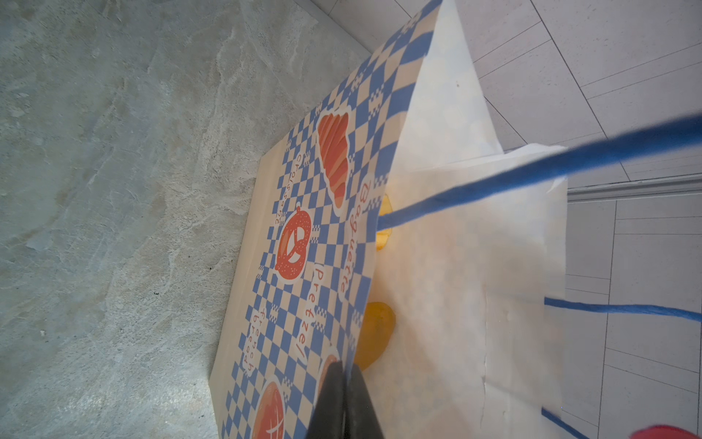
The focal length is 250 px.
1. Pick the nearer of point (155, 229) and point (277, 402).
Point (277, 402)
2. Report the depth value at point (170, 200). [cm]
27.2 centimetres
3. Quick one: depth of point (55, 196) in cm?
22.6 centimetres
4. I need the actual distance from point (55, 196) to point (489, 44), not the on-screen one. [cm]
59.8 centimetres
5. When you look at this photo, can you tell me which of the two, point (489, 44) or point (113, 356), is positioned farther away from the camera that took it?
Point (489, 44)
